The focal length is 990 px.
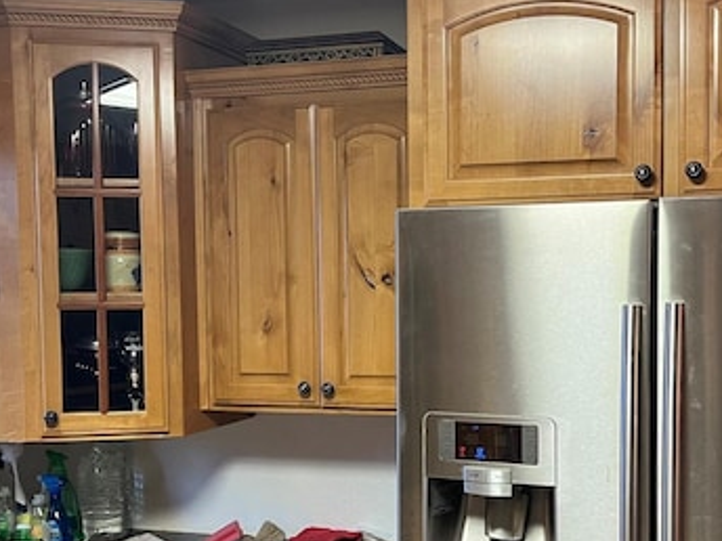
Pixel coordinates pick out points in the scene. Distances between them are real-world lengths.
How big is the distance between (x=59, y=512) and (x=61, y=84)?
1.09 m

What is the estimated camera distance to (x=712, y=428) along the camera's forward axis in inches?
60.5

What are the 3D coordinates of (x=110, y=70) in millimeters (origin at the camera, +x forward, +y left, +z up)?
(2426, 592, 473)

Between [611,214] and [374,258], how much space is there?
0.82 m

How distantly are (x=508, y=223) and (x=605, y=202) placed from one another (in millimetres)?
166

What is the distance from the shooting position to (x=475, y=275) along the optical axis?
1704 mm

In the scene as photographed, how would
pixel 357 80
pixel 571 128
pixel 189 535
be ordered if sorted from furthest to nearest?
pixel 189 535 > pixel 357 80 > pixel 571 128

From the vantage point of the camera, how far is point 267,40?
2.72 metres

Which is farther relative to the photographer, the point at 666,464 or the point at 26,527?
the point at 26,527

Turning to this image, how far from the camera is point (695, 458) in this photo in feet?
5.06

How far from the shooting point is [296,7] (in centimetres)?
273

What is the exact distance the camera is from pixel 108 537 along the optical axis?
273 centimetres

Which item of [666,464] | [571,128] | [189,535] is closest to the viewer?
[666,464]

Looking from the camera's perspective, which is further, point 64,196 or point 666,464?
point 64,196

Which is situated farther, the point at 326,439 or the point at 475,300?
the point at 326,439

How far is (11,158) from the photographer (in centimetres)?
236

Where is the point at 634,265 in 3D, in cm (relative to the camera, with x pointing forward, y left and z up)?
(159, -45, 1)

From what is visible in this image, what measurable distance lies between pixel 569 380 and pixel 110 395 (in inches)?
49.2

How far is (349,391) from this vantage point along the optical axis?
7.72ft

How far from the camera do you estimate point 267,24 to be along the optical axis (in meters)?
2.77

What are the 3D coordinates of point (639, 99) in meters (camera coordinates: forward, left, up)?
(1.80, -0.51, 0.31)

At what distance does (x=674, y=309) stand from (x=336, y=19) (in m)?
1.46

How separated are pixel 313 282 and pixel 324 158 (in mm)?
295
